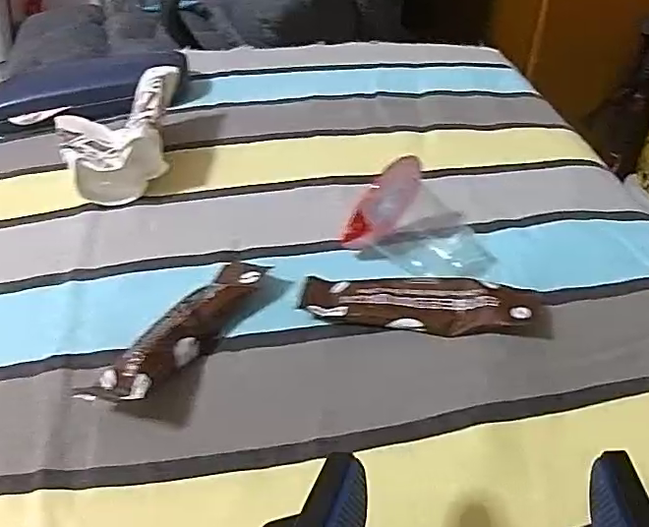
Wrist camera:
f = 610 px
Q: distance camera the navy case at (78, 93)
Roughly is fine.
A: 362 millimetres.
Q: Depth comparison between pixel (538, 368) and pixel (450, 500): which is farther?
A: Pixel (538, 368).
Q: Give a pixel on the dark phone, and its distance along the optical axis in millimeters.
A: No dark phone in view, so I can't say.
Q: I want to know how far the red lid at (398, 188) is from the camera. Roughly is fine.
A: 245 millimetres.
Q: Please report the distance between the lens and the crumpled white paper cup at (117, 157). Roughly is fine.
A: 275 millimetres.
